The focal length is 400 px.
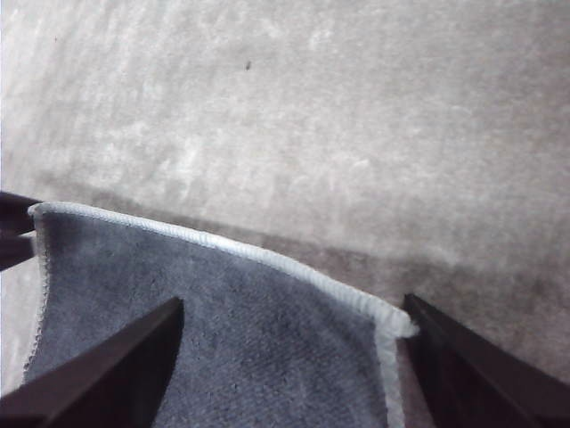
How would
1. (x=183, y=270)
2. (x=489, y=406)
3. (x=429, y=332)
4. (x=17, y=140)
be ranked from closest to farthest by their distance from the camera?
(x=489, y=406)
(x=429, y=332)
(x=183, y=270)
(x=17, y=140)

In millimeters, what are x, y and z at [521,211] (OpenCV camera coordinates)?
(65, 0, 116)

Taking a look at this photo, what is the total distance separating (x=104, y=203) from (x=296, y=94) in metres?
0.140

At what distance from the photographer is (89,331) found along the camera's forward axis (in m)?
0.217

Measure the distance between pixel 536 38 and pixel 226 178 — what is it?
5.08 inches

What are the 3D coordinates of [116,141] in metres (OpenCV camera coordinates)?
(-0.109, -0.044, 0.251)

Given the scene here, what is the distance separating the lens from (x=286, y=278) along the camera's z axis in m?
0.149

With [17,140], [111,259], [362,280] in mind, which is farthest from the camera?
[17,140]

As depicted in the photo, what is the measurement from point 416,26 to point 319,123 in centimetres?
5.0

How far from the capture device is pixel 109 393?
8.2cm

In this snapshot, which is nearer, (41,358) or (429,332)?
(429,332)

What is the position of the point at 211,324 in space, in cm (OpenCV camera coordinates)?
(-3.4, 4.6, 16.9)

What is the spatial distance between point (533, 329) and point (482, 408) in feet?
0.123

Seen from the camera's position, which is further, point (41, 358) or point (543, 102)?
point (41, 358)

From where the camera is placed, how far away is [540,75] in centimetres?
12.1

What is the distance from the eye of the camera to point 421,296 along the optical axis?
0.413ft

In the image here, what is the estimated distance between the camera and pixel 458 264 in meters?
0.122

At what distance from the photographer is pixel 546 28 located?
0.123 meters

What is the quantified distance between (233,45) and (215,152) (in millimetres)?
57

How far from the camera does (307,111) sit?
0.169 meters

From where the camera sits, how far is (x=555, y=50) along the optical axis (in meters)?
0.120

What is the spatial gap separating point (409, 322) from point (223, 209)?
0.101 m
